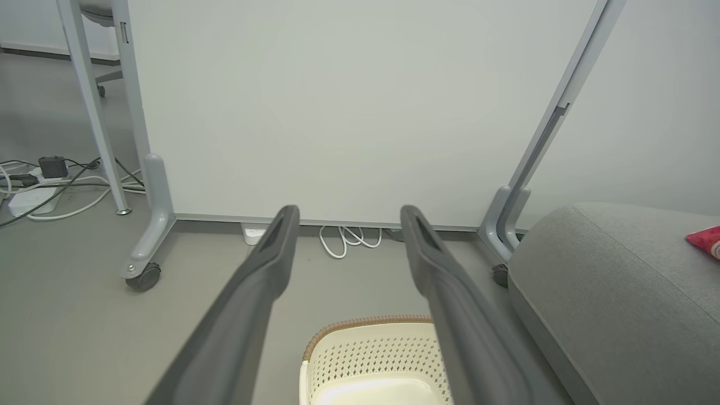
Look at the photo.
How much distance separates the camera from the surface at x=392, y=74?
Approx. 23.7 inches.

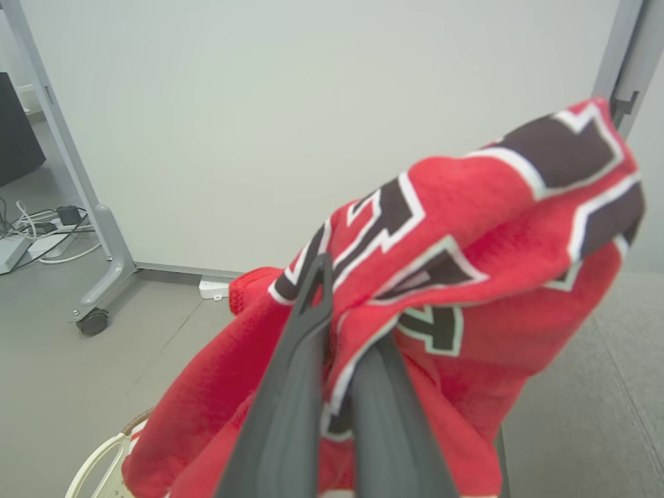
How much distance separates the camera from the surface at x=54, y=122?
Approx. 26.4 inches.

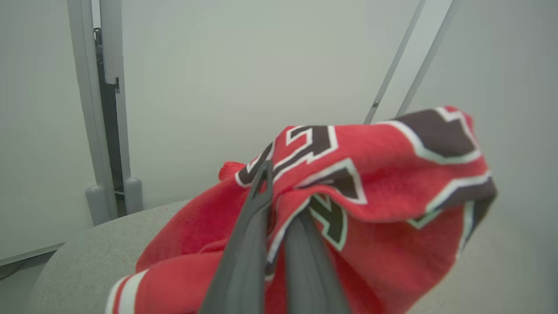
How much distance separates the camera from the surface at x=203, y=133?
Approx. 23.7 inches.

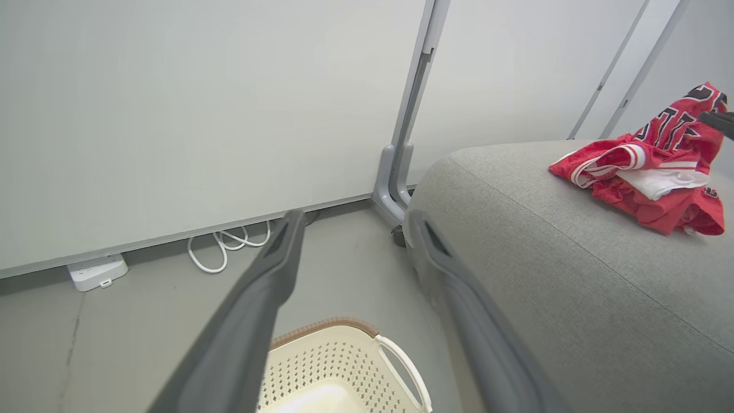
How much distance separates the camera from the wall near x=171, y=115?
Approx. 18.9 inches.

